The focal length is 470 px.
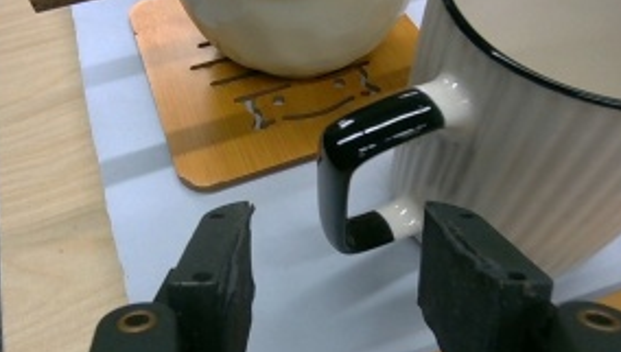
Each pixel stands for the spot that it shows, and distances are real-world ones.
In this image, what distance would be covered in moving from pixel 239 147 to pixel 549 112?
0.134 meters

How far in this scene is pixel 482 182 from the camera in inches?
5.17

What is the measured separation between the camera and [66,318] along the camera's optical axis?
189mm

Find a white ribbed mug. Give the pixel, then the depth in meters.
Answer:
(604,108), 0.099 meters

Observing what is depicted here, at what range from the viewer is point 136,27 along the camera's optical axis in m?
0.259

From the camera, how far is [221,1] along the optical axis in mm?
176

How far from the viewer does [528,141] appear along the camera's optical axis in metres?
0.113

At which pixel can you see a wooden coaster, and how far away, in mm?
[261, 108], 224 mm

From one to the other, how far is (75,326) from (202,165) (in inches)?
3.33

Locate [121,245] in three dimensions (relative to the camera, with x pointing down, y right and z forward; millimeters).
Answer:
(28, -76, 187)

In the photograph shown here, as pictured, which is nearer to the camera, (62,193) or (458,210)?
(458,210)

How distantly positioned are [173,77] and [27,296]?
12.1 centimetres

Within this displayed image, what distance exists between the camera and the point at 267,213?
0.640ft

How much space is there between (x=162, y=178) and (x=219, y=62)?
0.072 m

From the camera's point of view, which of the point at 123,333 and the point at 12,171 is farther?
the point at 12,171

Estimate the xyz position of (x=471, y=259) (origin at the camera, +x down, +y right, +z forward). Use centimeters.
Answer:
(1.4, 2.7, 7.8)

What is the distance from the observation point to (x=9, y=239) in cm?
21.0

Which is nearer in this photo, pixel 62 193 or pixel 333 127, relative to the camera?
pixel 333 127

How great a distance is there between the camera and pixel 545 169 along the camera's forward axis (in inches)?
4.59
